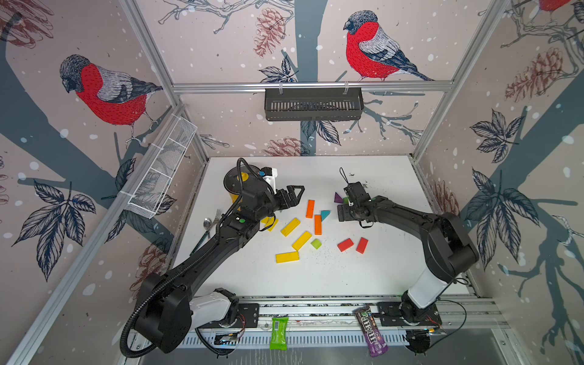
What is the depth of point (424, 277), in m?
0.575
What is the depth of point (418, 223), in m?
0.520
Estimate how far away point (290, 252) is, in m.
0.886
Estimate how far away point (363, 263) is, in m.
0.866
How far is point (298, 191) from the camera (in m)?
0.741
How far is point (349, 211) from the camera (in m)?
0.852
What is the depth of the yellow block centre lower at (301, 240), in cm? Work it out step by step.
Real size ≈ 9.6 cm
Edge pixels: (293, 248), (309, 232)
Size in the image = √((309 - 293)² + (248 - 232)²) = 23 px
Focal length ≈ 220 px
Distance from the camera = focal length × real size / size in the image = 220 × 9.6 / 23 = 91.8 cm
